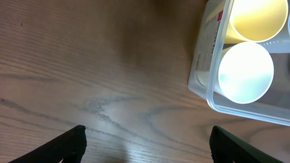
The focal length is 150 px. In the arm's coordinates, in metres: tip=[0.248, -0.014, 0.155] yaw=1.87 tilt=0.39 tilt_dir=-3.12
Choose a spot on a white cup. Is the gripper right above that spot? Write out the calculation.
White cup: pixel (245, 72)
Going straight down, the gripper lands at: (134, 95)
Offset right in the image ≈ 0.141 m
Offset up in the image ≈ 0.041 m
Image right, in the arm's axes = (cos(yaw), sin(yaw)) = (cos(1.87), sin(1.87)) = (-0.295, 0.956)
Image up, in the arm's axes = (-sin(yaw), cos(yaw)) = (-0.956, -0.295)
Move = offset right · image right + offset up · image up = 0.141 · (-0.295, 0.956) + 0.041 · (-0.956, -0.295) = (-0.081, 0.123) m
Goal = tip + move = (0.248, -0.014) + (-0.081, 0.123) = (0.167, 0.109) m
Length of the move = √((-0.081)² + 0.123²) = 0.147 m
Lined up (within 0.02 m)? 0.147 ≥ 0.02, so no
